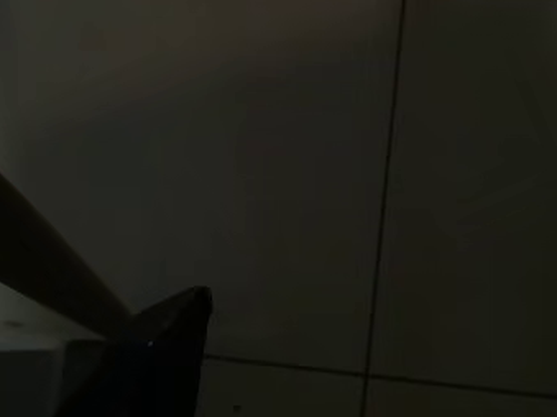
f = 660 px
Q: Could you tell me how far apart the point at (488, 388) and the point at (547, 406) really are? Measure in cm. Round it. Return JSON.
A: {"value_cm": 6}
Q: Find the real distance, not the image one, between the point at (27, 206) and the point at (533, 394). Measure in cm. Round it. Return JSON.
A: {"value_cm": 46}
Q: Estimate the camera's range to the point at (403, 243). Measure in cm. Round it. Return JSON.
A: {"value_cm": 64}
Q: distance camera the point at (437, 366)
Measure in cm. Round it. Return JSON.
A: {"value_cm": 61}
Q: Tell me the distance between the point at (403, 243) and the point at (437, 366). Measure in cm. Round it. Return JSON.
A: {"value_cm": 12}
